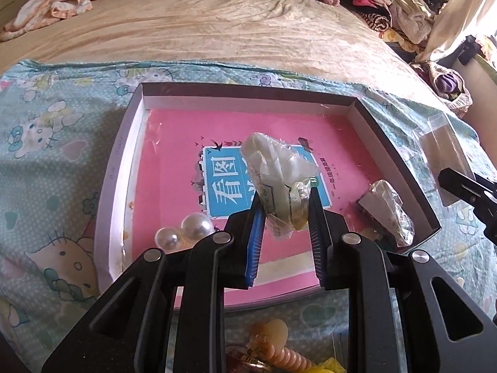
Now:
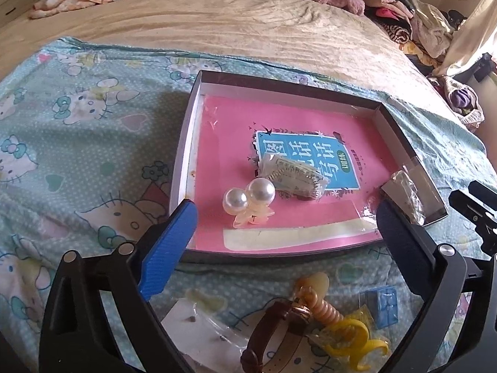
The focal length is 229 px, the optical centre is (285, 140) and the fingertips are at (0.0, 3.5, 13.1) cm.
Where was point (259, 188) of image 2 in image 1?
[194, 225]
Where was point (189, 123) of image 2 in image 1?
[125, 146]
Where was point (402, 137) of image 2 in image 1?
[382, 135]
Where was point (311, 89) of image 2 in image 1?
[273, 90]
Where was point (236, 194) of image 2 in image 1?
[166, 234]
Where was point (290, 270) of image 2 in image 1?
[241, 317]
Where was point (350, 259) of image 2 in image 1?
[317, 299]
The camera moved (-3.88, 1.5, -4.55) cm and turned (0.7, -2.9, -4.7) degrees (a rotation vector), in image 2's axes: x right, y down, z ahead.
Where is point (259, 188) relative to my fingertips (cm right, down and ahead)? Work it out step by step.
Same point in image 1: (194, 225)
Lens distortion: too large to triangulate
Depth by eye: about 18.5 cm
Right of the camera = (x - centre x) * depth / focal length = (259 - 285) * 18.5 / 229 = -2.1 cm
Down from the camera = (y - centre y) * depth / focal length = (188 - 140) * 18.5 / 229 = 3.9 cm
Offset = (right, down, depth) - fingertips = (-2.1, 3.9, 18.5) - (0.0, 3.5, 13.1) = (-2.1, 0.4, 5.4) cm
Between the fingers? no
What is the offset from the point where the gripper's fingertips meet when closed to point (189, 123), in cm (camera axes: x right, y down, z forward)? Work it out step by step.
Same point in image 1: (125, 146)
Lens distortion: too large to triangulate
Depth by eye: about 23.1 cm
Right of the camera: about -10.3 cm
Down from the camera: about -1.9 cm
Offset = (right, down, depth) - fingertips = (-10.3, -1.9, 23.1) - (0.0, 3.5, 13.1) = (-10.3, -5.4, 10.0) cm
Between the fingers? no
